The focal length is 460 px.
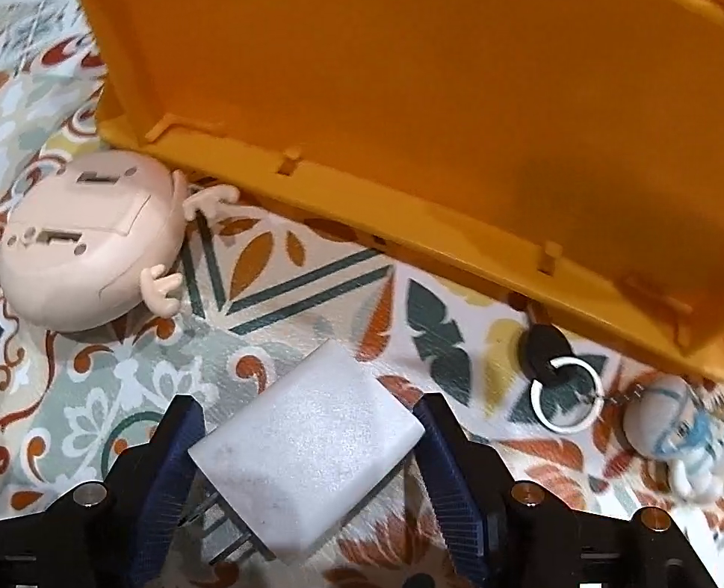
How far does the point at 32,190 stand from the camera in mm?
132

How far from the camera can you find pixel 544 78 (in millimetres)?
89

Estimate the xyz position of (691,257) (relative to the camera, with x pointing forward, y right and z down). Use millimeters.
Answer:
(115, 102, -11)

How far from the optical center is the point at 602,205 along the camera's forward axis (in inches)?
4.61

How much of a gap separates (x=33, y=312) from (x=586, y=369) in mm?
176

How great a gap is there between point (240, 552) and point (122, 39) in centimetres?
16.6

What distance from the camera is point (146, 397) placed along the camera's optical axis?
13.4 cm

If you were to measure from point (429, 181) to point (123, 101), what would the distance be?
4.47 inches

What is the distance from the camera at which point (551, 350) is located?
14.6 centimetres

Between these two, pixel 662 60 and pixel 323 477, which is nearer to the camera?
pixel 662 60

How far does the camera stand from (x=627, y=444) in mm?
134

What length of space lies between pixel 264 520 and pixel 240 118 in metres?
0.129

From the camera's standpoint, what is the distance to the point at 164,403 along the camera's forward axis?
134mm

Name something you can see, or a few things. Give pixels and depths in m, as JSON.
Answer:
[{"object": "small figurine", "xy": [667, 432], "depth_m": 0.113}, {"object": "orange bin", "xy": [435, 73], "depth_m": 0.102}, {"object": "pink round toy", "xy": [92, 252], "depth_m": 0.114}, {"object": "white plug adapter", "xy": [308, 454], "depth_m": 0.098}]

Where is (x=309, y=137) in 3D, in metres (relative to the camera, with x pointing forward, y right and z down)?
(0.147, -0.017, -0.052)

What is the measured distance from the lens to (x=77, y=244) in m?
0.116

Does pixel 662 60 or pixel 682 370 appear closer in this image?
pixel 662 60
